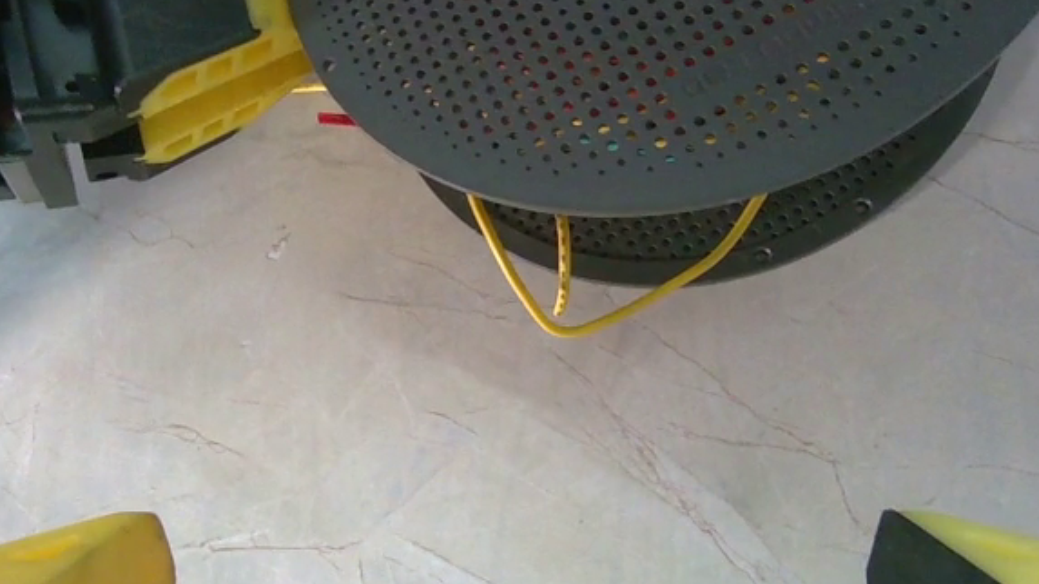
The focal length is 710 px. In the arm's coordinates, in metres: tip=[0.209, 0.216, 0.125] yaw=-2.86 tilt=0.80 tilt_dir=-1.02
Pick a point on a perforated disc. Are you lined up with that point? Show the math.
Perforated disc: at (561, 60)
Going straight down, the gripper lands at: (629, 525)
Gap right in the picture ~ -0.001 m
Gap up in the picture ~ 0.101 m
Picture right, in the arm's axes = (cos(yaw), sin(yaw)) = (cos(-2.86), sin(-2.86)) = (-0.961, -0.278)
Picture up, in the arm's axes = (-sin(yaw), cos(yaw)) = (0.278, -0.961)
Move = gap right * picture right + gap up * picture up = -0.001 * (-0.961, -0.278) + 0.101 * (0.278, -0.961) = (0.029, -0.097) m
Target = tip + move = (0.209, 0.216) + (0.029, -0.097) = (0.238, 0.119) m
Length of the move = sqrt(0.029**2 + (-0.097)**2) = 0.101 m
Lined up (within 0.02 m)? 0.101 >= 0.02, so no
